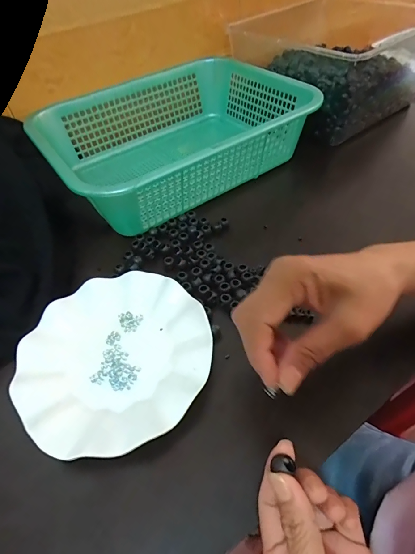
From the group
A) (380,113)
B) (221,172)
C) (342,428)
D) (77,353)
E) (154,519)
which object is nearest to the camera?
(154,519)

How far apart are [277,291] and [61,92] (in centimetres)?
51.3

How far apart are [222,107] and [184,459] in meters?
0.61

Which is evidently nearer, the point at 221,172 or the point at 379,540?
the point at 379,540

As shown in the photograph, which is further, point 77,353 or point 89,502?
point 77,353

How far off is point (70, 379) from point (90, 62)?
19.19 inches

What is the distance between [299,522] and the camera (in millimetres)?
187

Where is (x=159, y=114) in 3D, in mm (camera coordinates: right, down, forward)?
(-89, -304, 612)

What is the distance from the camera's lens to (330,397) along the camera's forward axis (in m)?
0.30

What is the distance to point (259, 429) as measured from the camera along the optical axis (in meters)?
0.30

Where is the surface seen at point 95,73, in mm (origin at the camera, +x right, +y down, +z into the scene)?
(-184, -332, 533)

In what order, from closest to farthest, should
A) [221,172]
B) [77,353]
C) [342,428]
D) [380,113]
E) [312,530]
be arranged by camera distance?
[312,530] → [342,428] → [77,353] → [221,172] → [380,113]

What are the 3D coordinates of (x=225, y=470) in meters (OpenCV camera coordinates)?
(0.015, 0.165, 0.278)

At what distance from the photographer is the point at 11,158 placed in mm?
401

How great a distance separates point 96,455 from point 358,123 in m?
0.62

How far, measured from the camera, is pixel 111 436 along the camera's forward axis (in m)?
0.27

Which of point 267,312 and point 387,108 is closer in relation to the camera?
point 267,312

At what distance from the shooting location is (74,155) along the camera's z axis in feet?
1.83

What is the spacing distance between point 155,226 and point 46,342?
20.2 cm

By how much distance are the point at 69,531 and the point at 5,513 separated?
5.4 centimetres

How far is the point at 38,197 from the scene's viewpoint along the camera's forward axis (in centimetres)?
41.1

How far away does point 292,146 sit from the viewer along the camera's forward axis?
505 millimetres

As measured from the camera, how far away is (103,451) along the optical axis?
260 millimetres
